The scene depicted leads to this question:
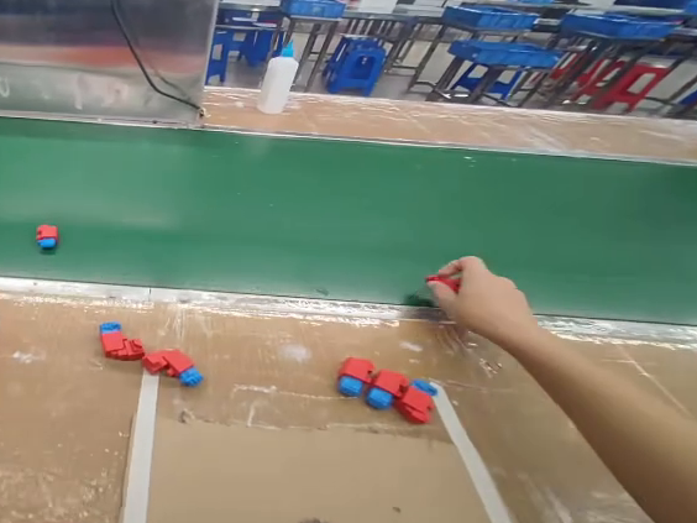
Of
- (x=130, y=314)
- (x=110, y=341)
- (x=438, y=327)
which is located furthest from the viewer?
(x=438, y=327)

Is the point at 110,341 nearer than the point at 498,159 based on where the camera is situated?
Yes

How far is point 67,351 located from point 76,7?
77.9 centimetres

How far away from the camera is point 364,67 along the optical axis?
3841 millimetres

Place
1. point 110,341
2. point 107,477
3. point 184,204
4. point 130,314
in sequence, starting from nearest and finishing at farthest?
point 107,477 → point 110,341 → point 130,314 → point 184,204

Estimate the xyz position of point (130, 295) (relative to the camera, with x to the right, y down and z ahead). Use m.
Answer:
(-0.229, 0.055, 0.401)

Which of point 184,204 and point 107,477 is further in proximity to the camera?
point 184,204

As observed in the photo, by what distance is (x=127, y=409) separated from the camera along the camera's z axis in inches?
11.99

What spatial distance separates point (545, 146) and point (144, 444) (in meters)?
1.283

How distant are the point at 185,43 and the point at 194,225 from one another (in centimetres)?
49.6

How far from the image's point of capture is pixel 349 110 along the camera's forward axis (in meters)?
1.180

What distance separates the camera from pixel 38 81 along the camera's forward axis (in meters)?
0.632

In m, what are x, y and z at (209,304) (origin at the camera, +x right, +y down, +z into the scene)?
(-0.146, 0.067, 0.436)

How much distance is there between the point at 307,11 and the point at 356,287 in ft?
10.090

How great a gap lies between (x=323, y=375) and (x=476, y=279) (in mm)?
211

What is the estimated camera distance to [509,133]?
4.229 ft

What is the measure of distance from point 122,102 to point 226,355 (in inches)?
29.51

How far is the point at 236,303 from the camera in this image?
45.6cm

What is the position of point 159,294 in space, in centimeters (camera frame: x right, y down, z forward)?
(-20.1, 5.4, 41.9)

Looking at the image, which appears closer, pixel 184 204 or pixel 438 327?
pixel 438 327

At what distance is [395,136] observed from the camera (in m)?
1.082

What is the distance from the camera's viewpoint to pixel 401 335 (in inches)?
20.04

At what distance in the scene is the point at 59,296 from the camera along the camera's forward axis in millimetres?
359
